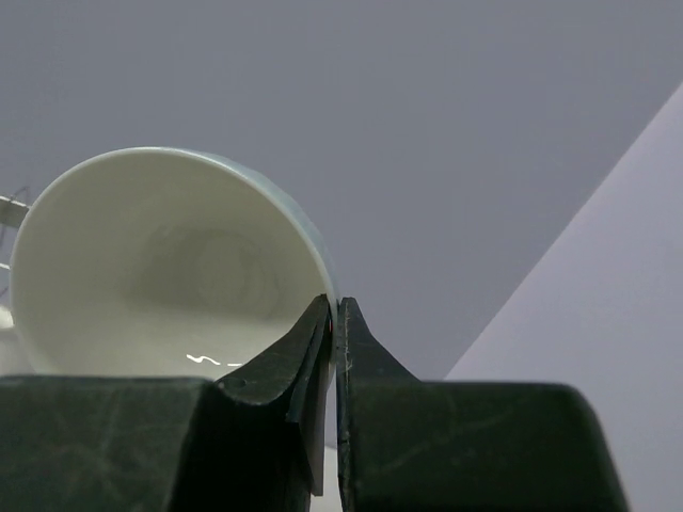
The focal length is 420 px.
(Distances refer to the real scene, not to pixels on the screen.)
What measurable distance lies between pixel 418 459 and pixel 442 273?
621mm

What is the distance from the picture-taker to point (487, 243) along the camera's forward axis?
2.010ft

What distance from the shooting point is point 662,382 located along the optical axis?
39.8 cm

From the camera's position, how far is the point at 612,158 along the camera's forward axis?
1.833 ft

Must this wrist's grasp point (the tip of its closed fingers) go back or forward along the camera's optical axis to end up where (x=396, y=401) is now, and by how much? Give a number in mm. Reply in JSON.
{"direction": "back", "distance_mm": 118}

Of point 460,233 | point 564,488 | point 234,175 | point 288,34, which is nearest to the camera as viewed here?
point 564,488

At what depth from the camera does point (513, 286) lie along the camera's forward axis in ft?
2.12

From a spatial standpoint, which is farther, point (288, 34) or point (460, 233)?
point (460, 233)

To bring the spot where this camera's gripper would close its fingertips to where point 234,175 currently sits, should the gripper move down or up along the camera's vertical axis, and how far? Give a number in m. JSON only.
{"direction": "up", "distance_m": 0.045}

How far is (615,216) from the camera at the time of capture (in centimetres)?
53.1

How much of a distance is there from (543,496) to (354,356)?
0.06 metres

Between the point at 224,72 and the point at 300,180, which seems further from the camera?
the point at 300,180

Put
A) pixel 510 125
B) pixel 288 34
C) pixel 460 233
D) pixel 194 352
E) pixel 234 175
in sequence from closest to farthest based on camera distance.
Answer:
pixel 234 175, pixel 194 352, pixel 288 34, pixel 510 125, pixel 460 233

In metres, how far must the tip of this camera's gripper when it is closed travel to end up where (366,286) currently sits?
0.50

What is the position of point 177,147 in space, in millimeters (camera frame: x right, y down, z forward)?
(-224, -137, 539)

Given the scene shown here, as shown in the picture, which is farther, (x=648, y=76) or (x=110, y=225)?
(x=648, y=76)

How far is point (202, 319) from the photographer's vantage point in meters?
0.19

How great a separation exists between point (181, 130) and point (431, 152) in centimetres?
32.4

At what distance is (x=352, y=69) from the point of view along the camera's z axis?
0.50m

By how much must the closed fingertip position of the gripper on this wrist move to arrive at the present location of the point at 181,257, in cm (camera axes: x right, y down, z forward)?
(-6.8, -1.7, 3.1)

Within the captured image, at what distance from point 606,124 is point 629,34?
0.340ft

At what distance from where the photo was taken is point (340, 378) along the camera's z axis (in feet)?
0.25

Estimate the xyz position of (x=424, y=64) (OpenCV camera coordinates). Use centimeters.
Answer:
(8.9, -22.7, 49.9)

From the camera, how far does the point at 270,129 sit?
530 mm

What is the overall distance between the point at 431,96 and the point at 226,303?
42.5 centimetres

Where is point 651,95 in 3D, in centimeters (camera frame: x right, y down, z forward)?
(38.3, -20.1, 52.3)

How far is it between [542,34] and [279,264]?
48.1 centimetres
